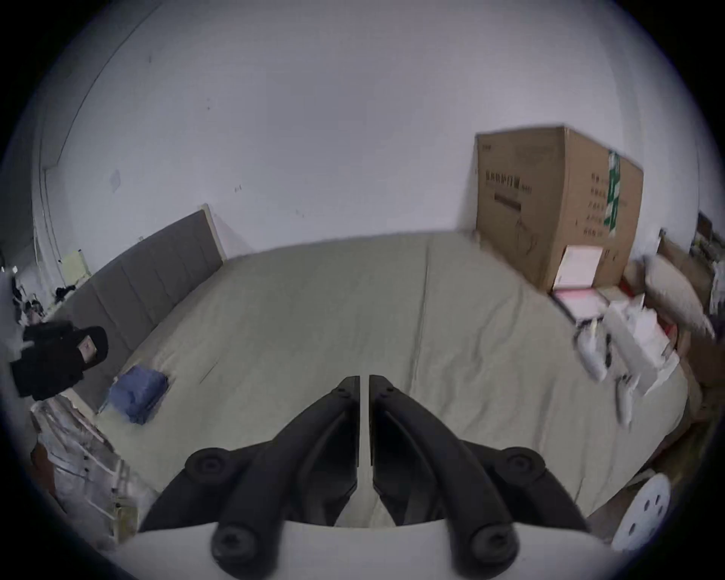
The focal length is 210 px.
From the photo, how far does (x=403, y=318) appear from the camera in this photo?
526mm

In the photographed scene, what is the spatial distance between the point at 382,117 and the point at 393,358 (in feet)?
3.212

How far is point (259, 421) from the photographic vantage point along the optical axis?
0.325 meters

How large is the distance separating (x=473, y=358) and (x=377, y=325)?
237 millimetres

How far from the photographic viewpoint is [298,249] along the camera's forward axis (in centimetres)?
106.8

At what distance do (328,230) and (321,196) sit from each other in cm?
18.5

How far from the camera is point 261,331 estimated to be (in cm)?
54.6

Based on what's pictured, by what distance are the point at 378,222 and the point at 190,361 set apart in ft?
3.243

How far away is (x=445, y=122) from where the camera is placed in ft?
2.440

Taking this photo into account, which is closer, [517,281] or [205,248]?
[517,281]

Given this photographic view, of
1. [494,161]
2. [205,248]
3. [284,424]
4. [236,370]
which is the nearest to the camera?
[284,424]

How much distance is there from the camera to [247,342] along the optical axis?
51.7 centimetres

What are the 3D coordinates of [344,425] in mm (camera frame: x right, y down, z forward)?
(-7, 51, 71)

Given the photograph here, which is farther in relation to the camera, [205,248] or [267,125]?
[205,248]

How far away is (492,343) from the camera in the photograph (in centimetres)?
41.1

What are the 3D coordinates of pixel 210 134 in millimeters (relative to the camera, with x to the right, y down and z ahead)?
(-852, -874, 784)

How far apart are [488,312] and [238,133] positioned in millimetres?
1345

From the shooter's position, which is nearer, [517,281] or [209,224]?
[517,281]

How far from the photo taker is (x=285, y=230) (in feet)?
3.633

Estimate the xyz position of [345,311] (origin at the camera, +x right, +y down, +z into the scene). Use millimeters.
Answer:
(-47, 57, 581)

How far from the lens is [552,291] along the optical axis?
50.6 centimetres

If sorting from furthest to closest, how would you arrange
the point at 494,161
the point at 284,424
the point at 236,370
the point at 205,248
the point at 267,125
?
1. the point at 205,248
2. the point at 267,125
3. the point at 494,161
4. the point at 236,370
5. the point at 284,424

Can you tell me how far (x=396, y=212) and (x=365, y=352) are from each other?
0.789m
